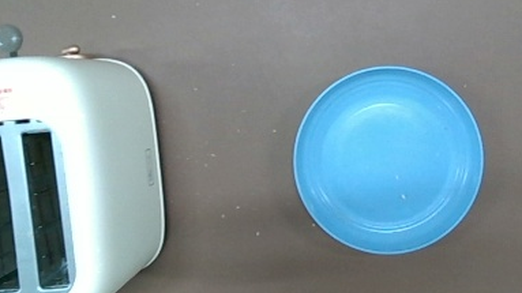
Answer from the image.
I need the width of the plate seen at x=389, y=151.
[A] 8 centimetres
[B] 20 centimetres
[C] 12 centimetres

[B]

